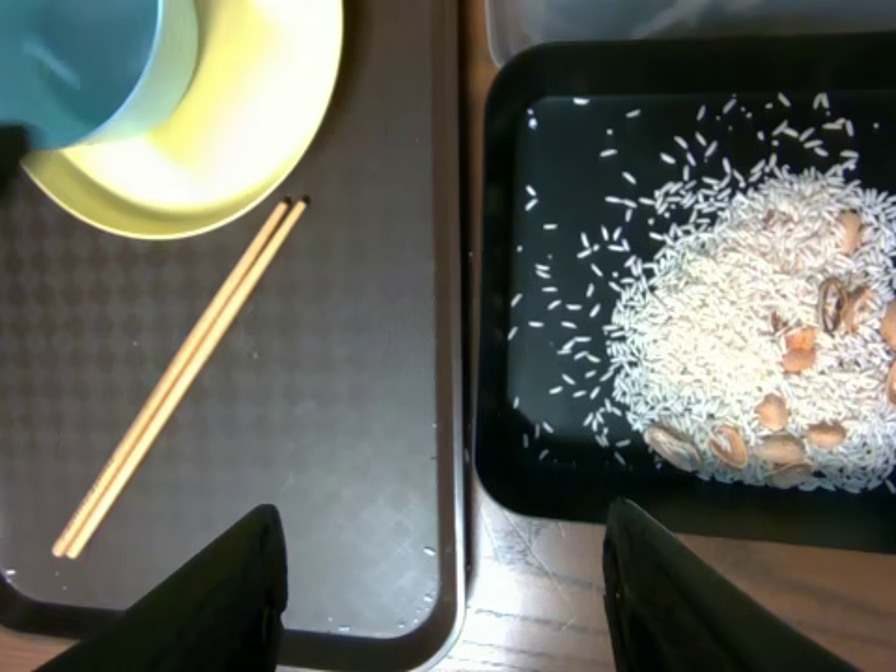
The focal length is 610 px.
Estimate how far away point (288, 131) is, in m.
0.278
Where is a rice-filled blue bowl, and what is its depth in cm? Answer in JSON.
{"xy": [71, 68], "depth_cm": 29.5}
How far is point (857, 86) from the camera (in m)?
0.239
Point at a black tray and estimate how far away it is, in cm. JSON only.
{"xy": [557, 476], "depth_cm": 28.0}
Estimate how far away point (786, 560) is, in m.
0.271
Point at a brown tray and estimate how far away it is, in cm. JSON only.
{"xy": [316, 422], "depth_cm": 30.4}
